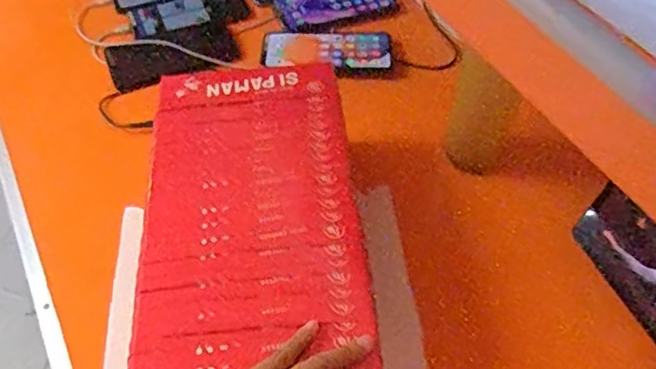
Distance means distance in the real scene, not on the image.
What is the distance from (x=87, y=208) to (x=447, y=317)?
132.8 centimetres

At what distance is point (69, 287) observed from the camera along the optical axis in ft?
5.724

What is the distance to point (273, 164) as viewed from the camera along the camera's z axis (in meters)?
0.545

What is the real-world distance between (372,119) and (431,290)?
8.52 inches

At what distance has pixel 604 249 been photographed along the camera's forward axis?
59.5cm

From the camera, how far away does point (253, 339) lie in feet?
1.470

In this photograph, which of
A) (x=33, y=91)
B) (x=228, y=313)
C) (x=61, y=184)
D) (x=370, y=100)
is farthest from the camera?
(x=61, y=184)

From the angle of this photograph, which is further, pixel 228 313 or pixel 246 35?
pixel 246 35

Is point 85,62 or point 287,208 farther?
point 85,62

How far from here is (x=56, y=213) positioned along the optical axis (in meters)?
1.669

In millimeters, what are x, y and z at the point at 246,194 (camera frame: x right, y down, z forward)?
(-69, 9, 523)

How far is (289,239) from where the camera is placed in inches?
19.51

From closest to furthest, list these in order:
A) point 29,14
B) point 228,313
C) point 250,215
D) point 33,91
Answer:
1. point 228,313
2. point 250,215
3. point 29,14
4. point 33,91

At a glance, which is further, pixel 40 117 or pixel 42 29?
pixel 40 117

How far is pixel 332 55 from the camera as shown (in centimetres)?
80.2

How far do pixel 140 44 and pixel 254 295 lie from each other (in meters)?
0.487

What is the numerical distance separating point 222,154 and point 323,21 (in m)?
0.369

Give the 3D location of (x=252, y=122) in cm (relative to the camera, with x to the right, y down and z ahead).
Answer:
(-7.1, -5.9, 58.0)

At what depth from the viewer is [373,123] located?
72.1 cm

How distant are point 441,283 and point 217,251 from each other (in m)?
0.252

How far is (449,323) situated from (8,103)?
4.078 ft

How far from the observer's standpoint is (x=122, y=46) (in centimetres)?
81.2

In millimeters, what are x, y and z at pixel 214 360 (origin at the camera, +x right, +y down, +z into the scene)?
(-82, 126, 440)
